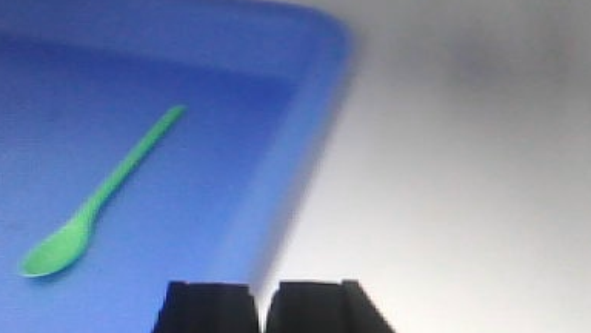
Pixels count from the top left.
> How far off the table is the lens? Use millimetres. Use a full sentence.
The lens's height over the table is 225 millimetres.
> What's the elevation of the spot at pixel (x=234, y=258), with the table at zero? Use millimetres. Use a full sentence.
Measured up from the table, the spot at pixel (x=234, y=258) is at 31 millimetres.
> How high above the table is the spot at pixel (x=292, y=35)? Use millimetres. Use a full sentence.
Relative to the table, the height of the spot at pixel (x=292, y=35) is 27 millimetres.
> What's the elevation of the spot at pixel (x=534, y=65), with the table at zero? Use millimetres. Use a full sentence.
Measured up from the table, the spot at pixel (x=534, y=65) is at 0 millimetres.
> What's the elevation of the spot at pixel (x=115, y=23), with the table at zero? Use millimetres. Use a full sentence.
The spot at pixel (x=115, y=23) is 17 millimetres above the table.
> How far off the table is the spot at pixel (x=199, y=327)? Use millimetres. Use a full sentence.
The spot at pixel (x=199, y=327) is 144 millimetres above the table.
